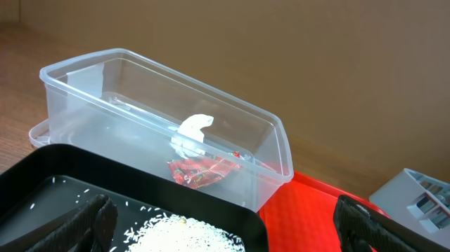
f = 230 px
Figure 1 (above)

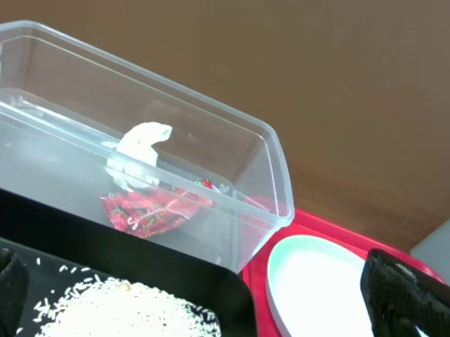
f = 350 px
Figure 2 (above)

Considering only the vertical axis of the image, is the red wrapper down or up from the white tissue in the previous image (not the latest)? Down
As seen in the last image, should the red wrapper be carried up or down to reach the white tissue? Up
